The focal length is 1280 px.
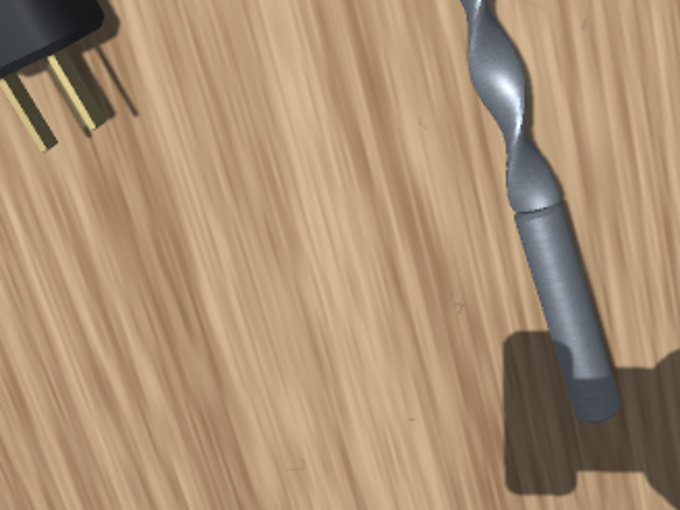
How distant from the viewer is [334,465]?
1.110 feet

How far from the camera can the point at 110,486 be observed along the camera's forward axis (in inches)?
13.89

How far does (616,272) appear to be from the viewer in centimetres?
30.4

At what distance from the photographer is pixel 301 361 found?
1.078 feet

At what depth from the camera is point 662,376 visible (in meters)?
0.312

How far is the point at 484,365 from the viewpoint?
1.049 feet

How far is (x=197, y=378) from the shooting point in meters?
0.336

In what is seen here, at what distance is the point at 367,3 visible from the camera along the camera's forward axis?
29.2cm
